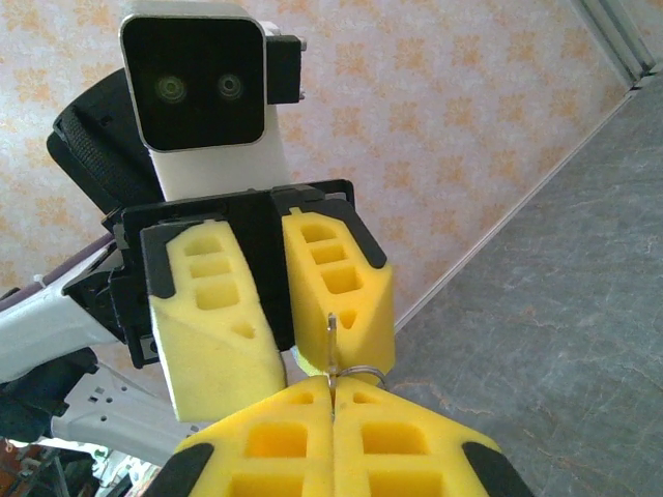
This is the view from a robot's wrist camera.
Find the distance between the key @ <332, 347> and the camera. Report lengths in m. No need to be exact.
0.09
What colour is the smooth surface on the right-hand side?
Grey
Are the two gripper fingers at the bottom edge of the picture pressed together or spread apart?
Pressed together
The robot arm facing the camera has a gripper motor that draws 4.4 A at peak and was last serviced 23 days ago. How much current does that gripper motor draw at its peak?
4.4 A
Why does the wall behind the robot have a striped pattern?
It isn't striped; it has a floral pattern
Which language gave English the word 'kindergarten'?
German
